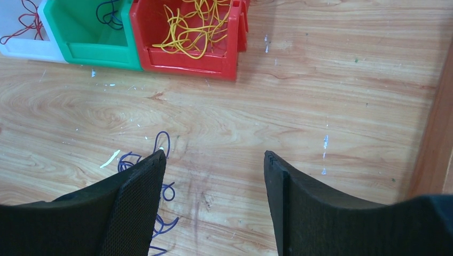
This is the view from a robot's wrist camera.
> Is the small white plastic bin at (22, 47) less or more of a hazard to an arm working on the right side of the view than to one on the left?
Less
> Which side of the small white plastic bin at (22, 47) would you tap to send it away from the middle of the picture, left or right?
Right
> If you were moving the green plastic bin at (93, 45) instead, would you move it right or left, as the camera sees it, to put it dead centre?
Right
